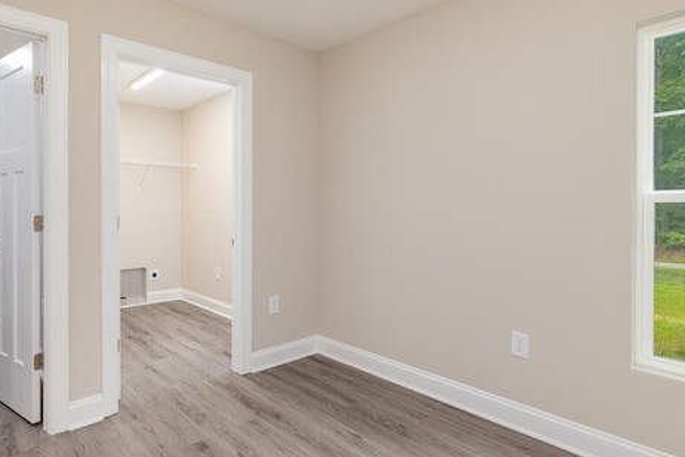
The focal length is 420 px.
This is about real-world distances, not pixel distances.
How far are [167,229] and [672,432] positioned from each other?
16.6ft

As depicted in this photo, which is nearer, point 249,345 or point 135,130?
point 249,345

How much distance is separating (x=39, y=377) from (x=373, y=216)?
2.33 m

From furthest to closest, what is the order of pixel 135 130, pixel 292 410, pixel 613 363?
1. pixel 135 130
2. pixel 292 410
3. pixel 613 363

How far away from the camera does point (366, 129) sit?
3.23 meters

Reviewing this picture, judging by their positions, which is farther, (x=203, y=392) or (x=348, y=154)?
(x=348, y=154)

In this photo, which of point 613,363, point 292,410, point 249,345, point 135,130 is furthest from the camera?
point 135,130

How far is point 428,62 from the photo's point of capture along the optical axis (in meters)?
2.82

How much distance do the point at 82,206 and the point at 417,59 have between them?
2.30 meters

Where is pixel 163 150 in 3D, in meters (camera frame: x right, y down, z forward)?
(-2.33, -1.02, 5.26)

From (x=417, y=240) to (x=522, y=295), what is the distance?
0.75m

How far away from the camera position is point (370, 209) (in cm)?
322

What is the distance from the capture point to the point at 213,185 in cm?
488

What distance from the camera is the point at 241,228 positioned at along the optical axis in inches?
122

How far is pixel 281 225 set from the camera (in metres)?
3.33

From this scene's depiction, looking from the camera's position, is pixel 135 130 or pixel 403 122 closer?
pixel 403 122

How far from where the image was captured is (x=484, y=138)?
8.44 feet

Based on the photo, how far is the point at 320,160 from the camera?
3.59 meters

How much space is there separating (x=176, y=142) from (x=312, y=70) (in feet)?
8.82

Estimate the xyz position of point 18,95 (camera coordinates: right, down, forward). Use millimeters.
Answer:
(-1883, -773, 2282)

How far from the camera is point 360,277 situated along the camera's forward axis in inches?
131

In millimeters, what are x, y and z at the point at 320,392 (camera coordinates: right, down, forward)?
(-161, 1102, 2865)

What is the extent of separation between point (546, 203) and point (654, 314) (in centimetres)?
69
